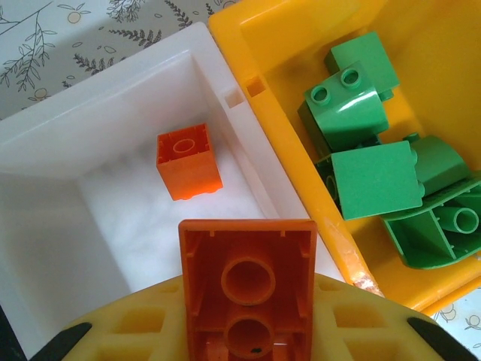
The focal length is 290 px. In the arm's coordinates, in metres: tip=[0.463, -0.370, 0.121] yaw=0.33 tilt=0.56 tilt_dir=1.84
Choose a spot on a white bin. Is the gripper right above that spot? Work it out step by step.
White bin: at (90, 127)
Going straight down, the gripper lands at: (248, 288)
Offset right in the picture ≈ -0.069 m
Offset up in the picture ≈ 0.063 m
Picture right, in the arm's axes = (cos(yaw), sin(yaw)) = (cos(0.33), sin(0.33)) = (0.946, 0.324)
Picture up, in the arm's axes = (-sin(yaw), cos(yaw)) = (-0.324, 0.946)
Move = offset right * picture right + offset up * picture up = -0.069 * (0.946, 0.324) + 0.063 * (-0.324, 0.946) = (-0.086, 0.037) m
New position = tip + move = (0.463, -0.370) + (-0.086, 0.037) = (0.377, -0.333) m
Distance to move = sqrt((-0.086)^2 + 0.037^2) = 0.094 m
Lined up (within 0.02 m)? 0.094 >= 0.02, so no
